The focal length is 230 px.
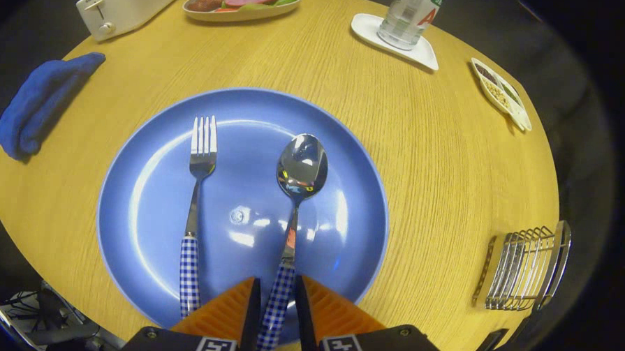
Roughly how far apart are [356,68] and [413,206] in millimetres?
187

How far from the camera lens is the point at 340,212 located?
0.162 metres

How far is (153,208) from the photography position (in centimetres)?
13.5

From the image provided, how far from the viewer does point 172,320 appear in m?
0.096

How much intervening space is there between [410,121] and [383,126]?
0.128ft

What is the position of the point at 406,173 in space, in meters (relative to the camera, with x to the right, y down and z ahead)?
(0.086, -0.003, 0.198)

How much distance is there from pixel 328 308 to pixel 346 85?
0.229 metres

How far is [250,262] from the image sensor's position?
13.9cm

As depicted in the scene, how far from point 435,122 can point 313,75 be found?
149mm

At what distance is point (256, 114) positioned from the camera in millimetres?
177

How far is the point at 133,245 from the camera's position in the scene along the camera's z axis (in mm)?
120

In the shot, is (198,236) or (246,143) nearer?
(198,236)

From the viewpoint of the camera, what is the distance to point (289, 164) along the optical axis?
165mm

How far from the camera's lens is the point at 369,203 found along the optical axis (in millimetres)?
157

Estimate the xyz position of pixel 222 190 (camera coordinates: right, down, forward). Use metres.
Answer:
(-0.064, 0.012, 0.153)

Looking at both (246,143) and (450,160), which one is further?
(450,160)
